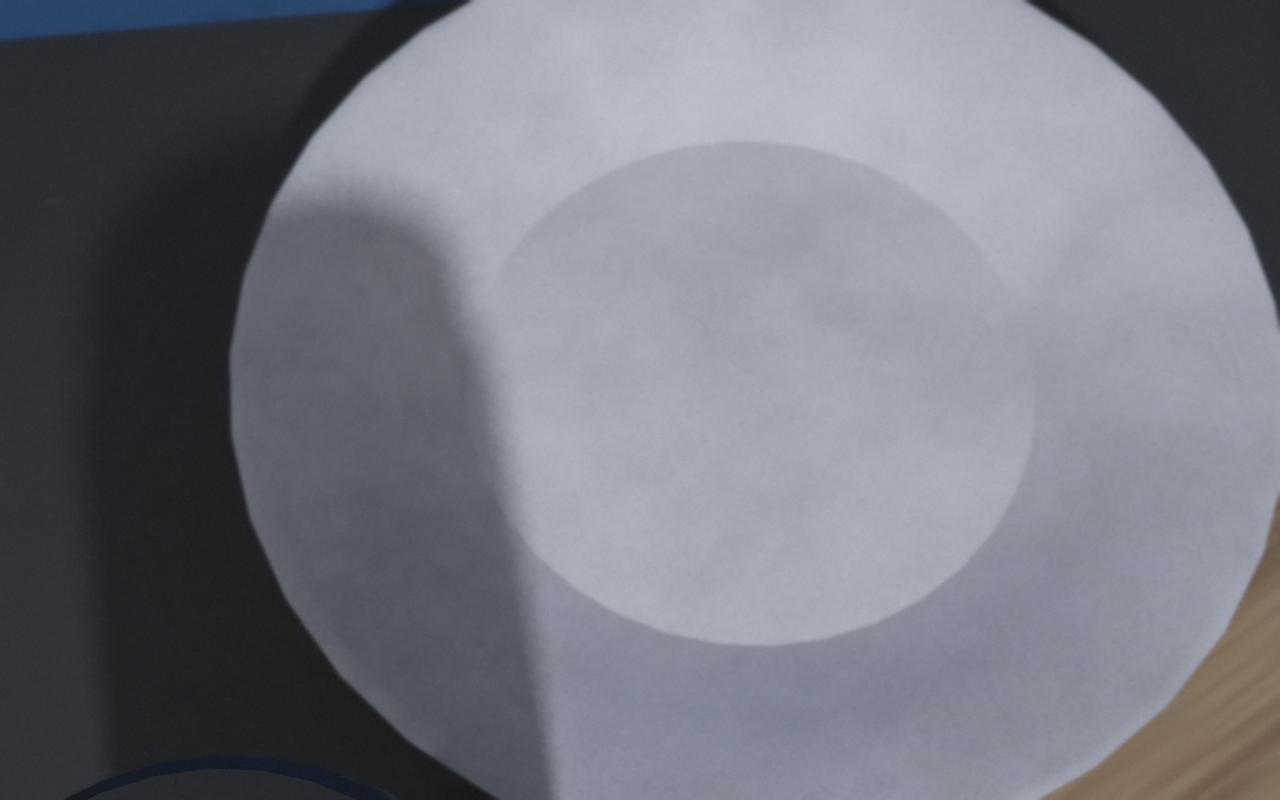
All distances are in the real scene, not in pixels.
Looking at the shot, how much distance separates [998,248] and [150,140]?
193 mm

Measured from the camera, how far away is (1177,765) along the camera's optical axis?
0.294 m

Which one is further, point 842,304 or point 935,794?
point 842,304

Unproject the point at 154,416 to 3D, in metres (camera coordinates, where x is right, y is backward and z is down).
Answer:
(-0.102, -0.332, 0.003)

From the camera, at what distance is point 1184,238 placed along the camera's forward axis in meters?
0.324

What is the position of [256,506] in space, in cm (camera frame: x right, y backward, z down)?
(-7.2, -29.6, 2.0)

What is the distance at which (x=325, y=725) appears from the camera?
30.1 cm

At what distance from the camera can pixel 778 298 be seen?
1.102 ft

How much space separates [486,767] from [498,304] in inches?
4.13

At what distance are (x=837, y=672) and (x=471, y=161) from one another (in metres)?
0.135

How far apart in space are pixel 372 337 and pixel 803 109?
0.110 m

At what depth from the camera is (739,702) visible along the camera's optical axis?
291mm

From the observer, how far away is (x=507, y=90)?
349 mm

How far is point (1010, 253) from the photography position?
0.338m

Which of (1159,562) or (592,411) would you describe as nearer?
(1159,562)

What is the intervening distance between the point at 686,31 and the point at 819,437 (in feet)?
0.329

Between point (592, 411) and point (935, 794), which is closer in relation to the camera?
point (935, 794)

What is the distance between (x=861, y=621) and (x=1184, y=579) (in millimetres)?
60

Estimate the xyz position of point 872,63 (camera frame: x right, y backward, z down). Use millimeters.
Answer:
(52, -353, -75)

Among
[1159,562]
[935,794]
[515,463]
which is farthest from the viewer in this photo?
[515,463]

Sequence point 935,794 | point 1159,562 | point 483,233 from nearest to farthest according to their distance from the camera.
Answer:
point 935,794 < point 1159,562 < point 483,233

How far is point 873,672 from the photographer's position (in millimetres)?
295

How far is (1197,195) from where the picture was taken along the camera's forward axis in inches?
12.82
